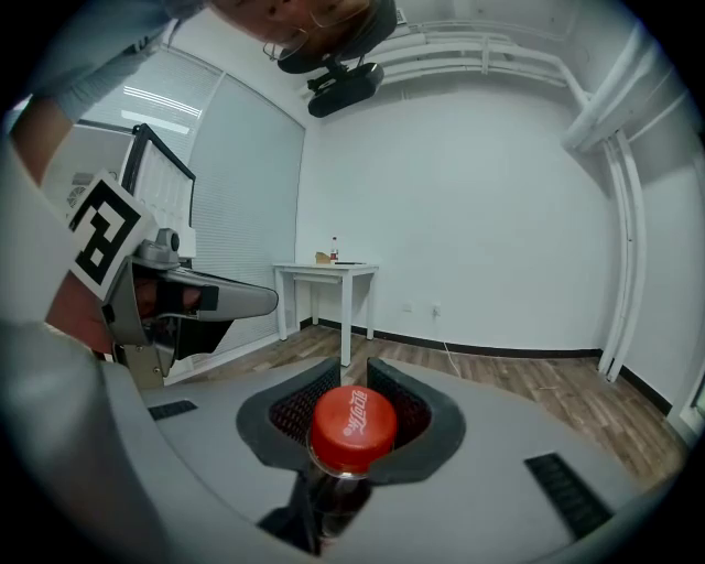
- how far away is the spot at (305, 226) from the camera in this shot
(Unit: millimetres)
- About 1732 millimetres from the camera.
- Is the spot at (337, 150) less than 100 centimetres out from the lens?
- no
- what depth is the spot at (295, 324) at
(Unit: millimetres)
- I'd estimate 1745 millimetres.
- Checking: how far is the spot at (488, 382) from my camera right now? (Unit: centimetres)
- I'd estimate 84 centimetres.
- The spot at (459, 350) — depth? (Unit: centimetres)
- The spot at (459, 350) sits about 128 centimetres away.
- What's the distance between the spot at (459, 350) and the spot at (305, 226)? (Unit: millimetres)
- Estimated: 1976 millimetres.
